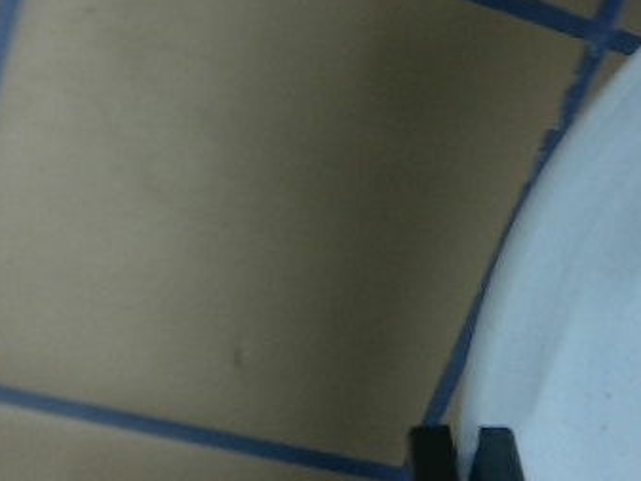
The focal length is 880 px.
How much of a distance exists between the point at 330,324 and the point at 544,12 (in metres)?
0.154

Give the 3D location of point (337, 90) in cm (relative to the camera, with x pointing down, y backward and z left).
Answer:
(-5.8, -33.7, -0.7)

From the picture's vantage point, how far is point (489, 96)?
0.344 m

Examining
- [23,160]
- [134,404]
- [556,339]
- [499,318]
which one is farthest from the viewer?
[134,404]

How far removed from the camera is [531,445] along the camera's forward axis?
193mm

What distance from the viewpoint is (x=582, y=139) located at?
0.548 ft

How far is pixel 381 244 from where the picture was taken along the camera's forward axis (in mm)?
362

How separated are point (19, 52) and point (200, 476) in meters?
0.189

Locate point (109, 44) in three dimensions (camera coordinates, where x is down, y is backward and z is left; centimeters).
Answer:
(-7.2, -32.3, 7.7)

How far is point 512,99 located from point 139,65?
0.145m

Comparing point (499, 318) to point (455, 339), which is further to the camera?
point (455, 339)

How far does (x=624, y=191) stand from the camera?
0.588 ft

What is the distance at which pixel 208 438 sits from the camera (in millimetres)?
383

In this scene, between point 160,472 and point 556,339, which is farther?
point 160,472

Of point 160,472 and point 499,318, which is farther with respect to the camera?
point 160,472

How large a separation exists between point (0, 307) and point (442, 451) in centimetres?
25.0

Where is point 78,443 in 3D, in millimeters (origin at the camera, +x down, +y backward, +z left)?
(82, -378, 98)

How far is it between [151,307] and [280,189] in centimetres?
7.0

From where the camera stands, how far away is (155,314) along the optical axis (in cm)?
36.2

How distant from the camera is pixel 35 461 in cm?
37.8

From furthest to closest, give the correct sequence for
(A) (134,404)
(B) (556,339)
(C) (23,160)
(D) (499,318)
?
(A) (134,404), (C) (23,160), (B) (556,339), (D) (499,318)

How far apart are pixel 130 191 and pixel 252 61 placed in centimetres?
6.8

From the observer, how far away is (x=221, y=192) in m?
0.347
